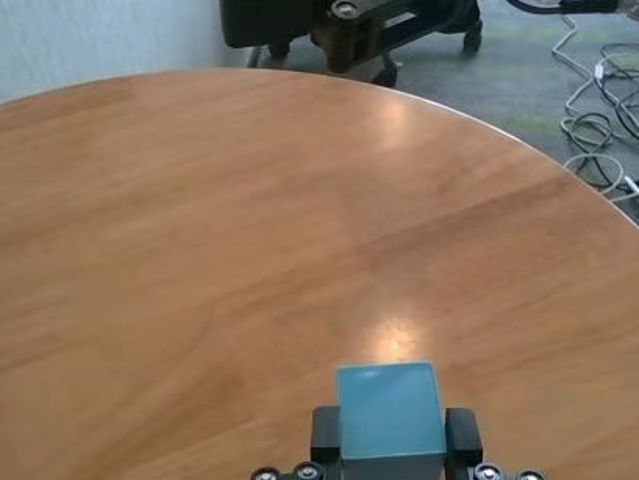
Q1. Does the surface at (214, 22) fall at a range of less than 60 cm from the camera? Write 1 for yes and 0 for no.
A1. 0

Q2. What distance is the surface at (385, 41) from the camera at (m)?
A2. 0.169 m

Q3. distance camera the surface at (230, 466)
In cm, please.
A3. 26.5 cm

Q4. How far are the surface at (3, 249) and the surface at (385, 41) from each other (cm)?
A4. 28.1 cm

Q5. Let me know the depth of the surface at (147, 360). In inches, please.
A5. 12.0 in

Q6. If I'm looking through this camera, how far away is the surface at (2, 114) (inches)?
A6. 17.5 in

